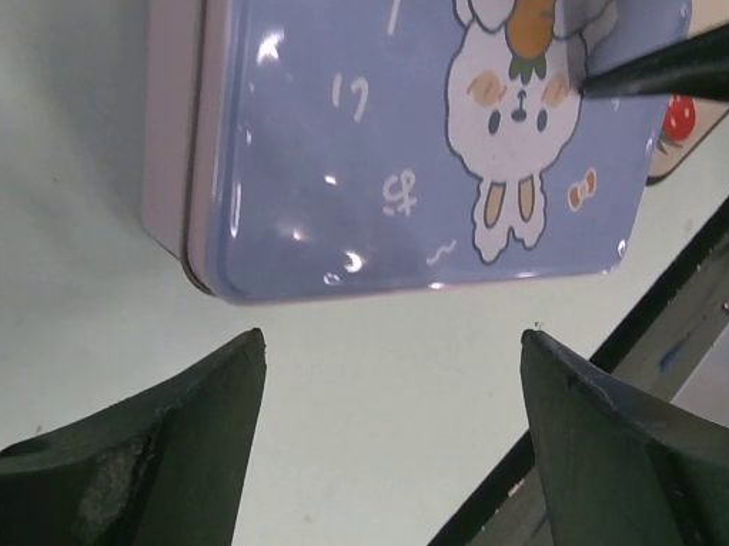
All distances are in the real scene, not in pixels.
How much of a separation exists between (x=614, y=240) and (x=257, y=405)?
0.556ft

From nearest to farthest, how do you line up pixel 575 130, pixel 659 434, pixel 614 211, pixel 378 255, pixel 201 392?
pixel 659 434 → pixel 201 392 → pixel 378 255 → pixel 575 130 → pixel 614 211

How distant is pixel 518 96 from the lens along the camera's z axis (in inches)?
6.83

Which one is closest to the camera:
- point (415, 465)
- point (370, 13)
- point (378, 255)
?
point (370, 13)

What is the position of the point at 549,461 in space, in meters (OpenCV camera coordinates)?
(0.040, 0.041, 0.118)

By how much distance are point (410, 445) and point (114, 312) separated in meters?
0.16

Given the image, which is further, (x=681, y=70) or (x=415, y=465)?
(x=415, y=465)

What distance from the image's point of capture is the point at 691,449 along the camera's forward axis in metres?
0.07

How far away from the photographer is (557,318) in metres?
0.33

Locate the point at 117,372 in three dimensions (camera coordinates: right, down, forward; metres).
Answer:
(-0.076, 0.031, 0.176)

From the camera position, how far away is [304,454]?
9.27 inches

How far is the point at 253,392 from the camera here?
0.14 metres

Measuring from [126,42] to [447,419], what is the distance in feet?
0.74

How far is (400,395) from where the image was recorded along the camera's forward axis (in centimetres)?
26.1

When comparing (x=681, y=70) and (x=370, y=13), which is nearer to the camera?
(x=370, y=13)

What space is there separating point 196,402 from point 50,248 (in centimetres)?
8.1

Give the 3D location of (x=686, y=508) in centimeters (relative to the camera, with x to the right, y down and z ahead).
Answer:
(3.8, 2.8, 6.2)

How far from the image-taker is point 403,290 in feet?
0.55

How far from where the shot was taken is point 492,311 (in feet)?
0.93

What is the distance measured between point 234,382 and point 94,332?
67mm

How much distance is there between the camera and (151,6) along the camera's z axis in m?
0.14

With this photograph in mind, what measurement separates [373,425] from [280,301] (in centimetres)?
13.1

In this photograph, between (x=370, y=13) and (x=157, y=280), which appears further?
(x=157, y=280)
